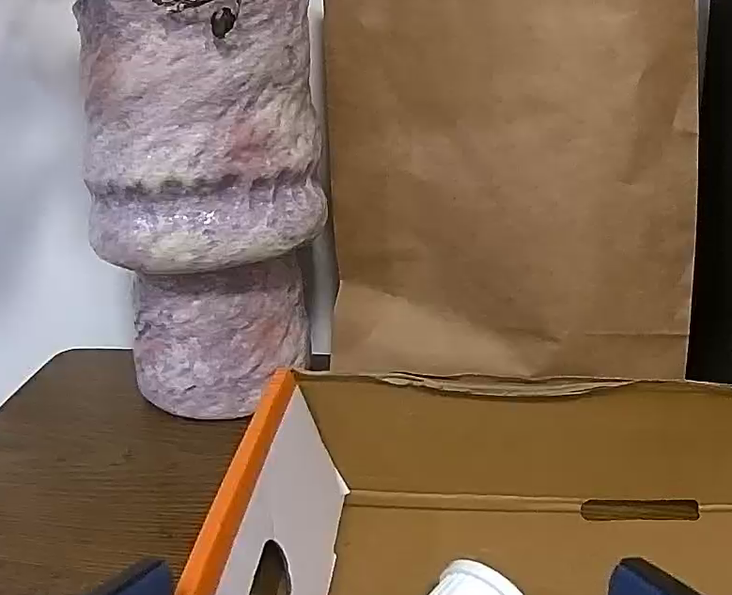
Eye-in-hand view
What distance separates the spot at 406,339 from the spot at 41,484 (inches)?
It comes to 8.6 inches.
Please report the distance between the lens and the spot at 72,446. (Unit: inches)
Around 14.4 inches.
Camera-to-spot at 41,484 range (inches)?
Its depth is about 13.1 inches.
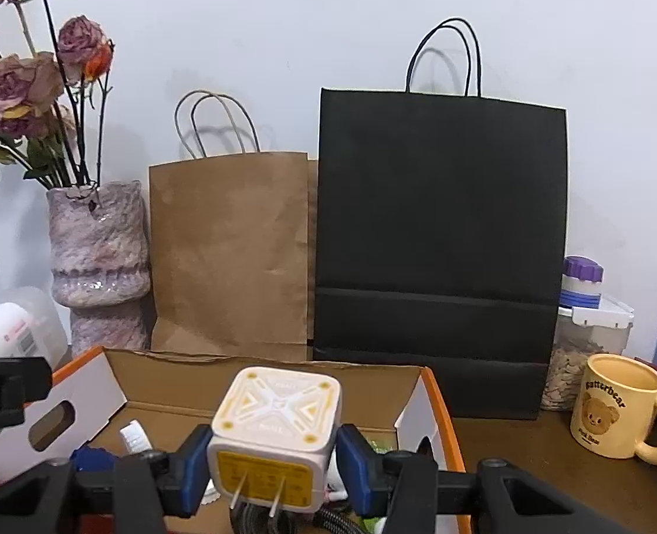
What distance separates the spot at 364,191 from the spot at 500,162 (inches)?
It comes to 5.4 inches.
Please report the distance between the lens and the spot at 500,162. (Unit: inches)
Around 15.5 inches.
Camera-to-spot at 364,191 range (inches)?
Its depth is about 16.4 inches.
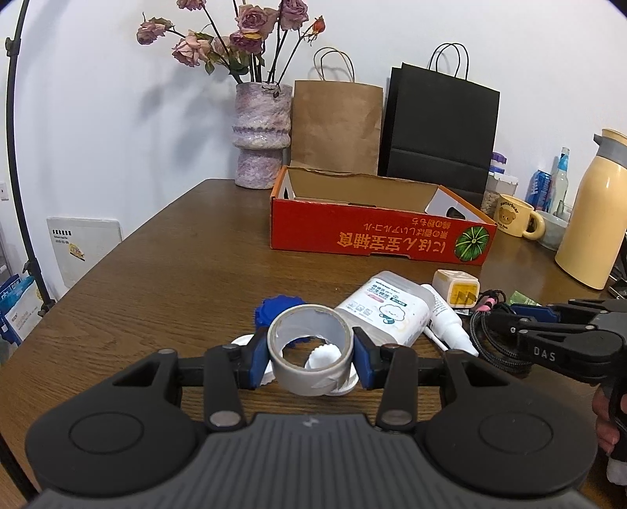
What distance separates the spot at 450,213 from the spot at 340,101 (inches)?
It comes to 13.5 inches.
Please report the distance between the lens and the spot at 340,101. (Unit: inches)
Around 23.0 inches.
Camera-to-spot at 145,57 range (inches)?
Its depth is about 22.2 inches.
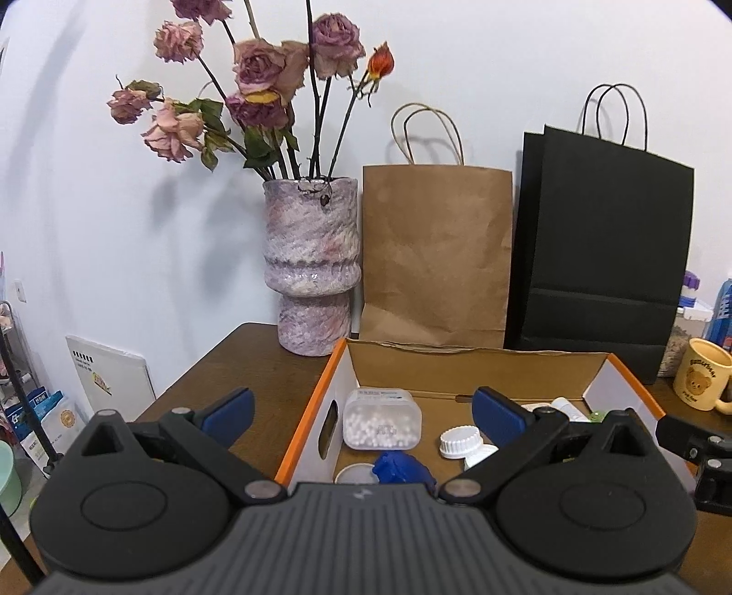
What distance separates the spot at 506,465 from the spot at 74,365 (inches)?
It comes to 49.3 inches.
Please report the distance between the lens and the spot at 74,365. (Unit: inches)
Around 32.1 inches.
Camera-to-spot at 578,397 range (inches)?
Its depth is about 14.1 inches.
